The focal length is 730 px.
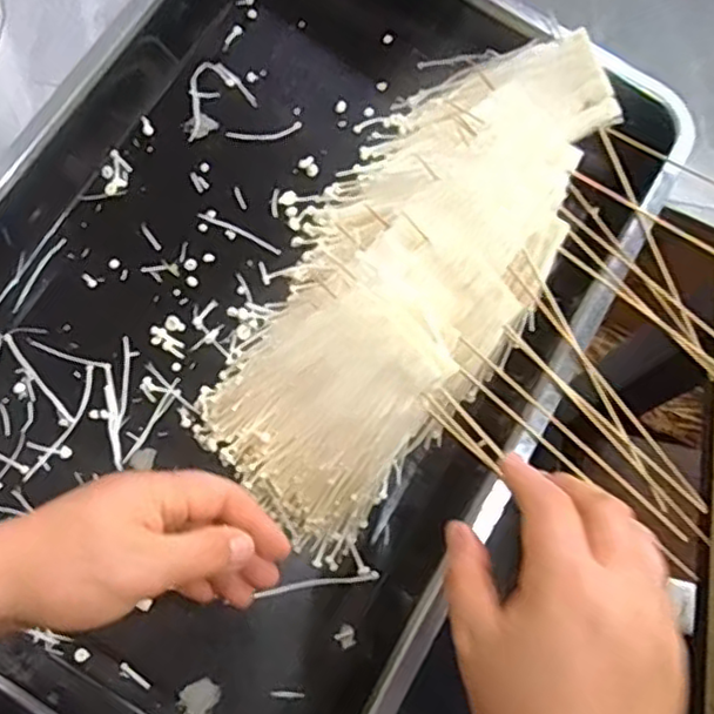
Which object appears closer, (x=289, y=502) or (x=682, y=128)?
(x=289, y=502)

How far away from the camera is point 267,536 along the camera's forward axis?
374mm

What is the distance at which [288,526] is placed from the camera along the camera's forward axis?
0.485 metres

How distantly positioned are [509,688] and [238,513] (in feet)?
0.499

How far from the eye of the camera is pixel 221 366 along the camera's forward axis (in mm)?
514

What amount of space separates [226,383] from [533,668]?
278 millimetres

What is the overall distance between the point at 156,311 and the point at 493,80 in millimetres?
307

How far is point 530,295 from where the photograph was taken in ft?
1.706

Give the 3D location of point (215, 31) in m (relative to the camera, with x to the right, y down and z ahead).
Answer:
(-0.117, -0.259, 0.595)

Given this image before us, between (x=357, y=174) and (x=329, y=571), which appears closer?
(x=329, y=571)

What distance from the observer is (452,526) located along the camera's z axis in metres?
0.371

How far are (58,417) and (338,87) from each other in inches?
13.49

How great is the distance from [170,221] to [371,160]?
0.535 feet

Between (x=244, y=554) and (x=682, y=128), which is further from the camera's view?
(x=682, y=128)

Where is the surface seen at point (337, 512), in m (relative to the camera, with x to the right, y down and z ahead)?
(-0.015, 0.104, 0.475)

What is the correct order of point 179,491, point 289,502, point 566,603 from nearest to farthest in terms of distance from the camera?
point 566,603
point 179,491
point 289,502

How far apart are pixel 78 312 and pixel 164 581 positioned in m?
0.258

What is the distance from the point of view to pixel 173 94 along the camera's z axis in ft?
1.870

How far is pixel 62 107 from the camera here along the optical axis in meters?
0.489

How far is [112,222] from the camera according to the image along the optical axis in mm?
535

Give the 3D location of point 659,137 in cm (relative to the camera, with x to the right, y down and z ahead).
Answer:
(21.4, -15.6, 57.5)

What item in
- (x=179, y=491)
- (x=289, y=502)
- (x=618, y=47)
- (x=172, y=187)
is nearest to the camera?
(x=179, y=491)

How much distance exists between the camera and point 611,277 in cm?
52.7
